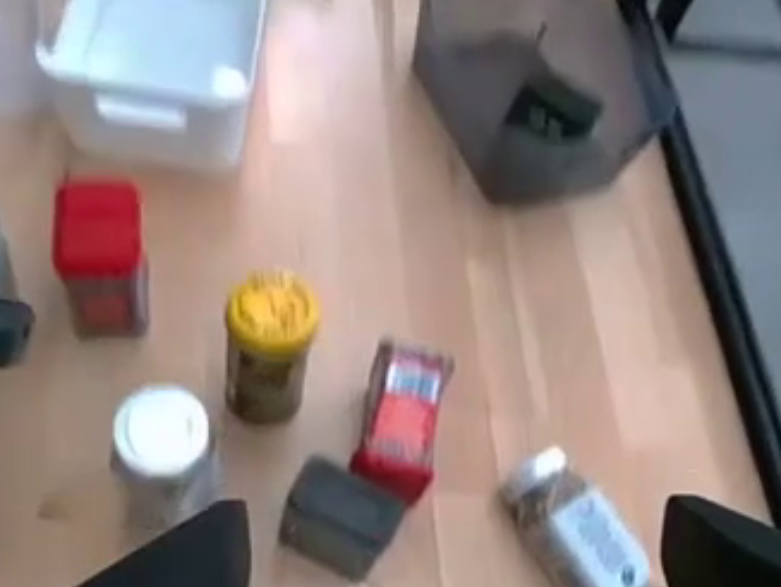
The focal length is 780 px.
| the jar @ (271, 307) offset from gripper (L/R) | left by 6.7 cm |
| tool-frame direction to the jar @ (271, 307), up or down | down |
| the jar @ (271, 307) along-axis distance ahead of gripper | 30.9 cm |
